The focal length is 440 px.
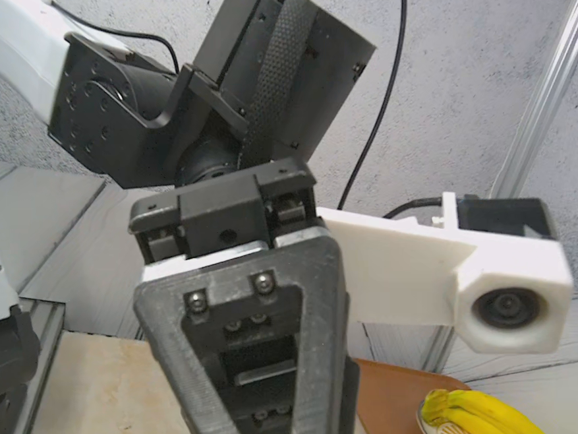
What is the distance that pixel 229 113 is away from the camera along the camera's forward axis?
204 millimetres

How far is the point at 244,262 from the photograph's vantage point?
13.4cm

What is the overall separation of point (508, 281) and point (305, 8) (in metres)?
0.121

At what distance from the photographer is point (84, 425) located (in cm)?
46.8

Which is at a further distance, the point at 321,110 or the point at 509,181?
the point at 509,181

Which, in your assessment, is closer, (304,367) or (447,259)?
(304,367)

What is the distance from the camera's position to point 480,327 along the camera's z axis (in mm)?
163

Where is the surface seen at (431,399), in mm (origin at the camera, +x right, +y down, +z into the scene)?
(200, 248, 656)

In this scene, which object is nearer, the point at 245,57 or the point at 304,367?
the point at 304,367

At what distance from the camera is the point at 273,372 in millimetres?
159

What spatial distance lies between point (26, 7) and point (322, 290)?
253 millimetres

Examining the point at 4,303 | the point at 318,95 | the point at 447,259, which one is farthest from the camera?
the point at 4,303

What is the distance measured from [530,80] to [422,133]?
187mm

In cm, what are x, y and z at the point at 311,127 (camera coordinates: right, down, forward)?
(0.8, -3.6, 20.4)

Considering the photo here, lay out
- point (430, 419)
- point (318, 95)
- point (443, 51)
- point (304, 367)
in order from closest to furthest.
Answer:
point (304, 367)
point (318, 95)
point (430, 419)
point (443, 51)

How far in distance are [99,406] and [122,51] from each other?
41.0 centimetres

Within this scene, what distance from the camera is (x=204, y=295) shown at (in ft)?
0.428

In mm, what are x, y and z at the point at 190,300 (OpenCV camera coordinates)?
(-30, 24, 129)

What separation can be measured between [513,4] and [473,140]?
0.192 m

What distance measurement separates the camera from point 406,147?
0.777 m

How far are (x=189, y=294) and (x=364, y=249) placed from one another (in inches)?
2.53

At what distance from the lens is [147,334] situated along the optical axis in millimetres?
125

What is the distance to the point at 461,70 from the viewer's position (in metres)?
0.757
